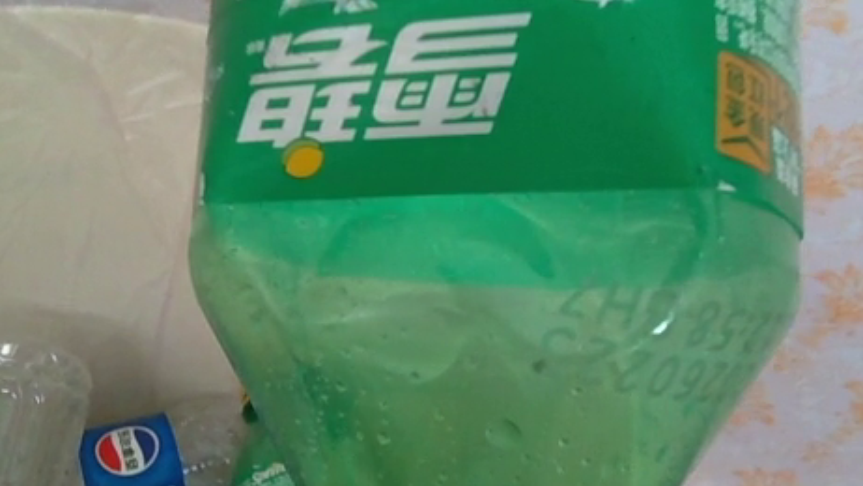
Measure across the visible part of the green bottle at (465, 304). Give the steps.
Physical span ~ 5.8 cm
Opposite edges: (200, 304), (796, 304)
Apparent span = 796 - 200 = 596 px
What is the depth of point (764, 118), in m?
0.07
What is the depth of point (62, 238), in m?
0.29
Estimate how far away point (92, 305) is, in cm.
32.5
